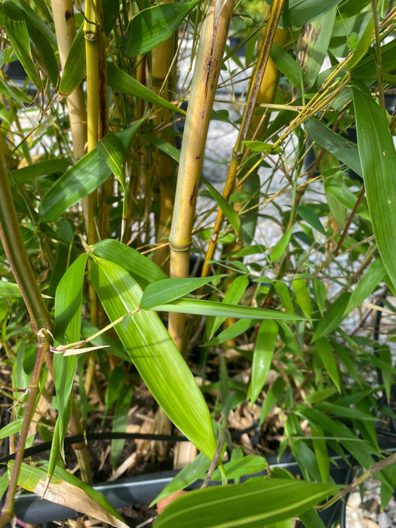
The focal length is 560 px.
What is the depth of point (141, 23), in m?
0.47
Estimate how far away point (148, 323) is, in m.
0.45
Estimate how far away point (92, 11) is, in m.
0.45
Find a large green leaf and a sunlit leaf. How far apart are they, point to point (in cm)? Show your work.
Large green leaf: pixel (66, 337), depth ~ 44.2 cm
Sunlit leaf: pixel (154, 354), depth ~ 43.8 cm
Gap across the image ~ 7.1 cm
Depth gap = 44.2 - 43.8 = 0.4 cm
Total distance = sqrt(gap across the image**2 + depth gap**2) = sqrt(7.1**2 + 0.4**2) = 7.1 cm
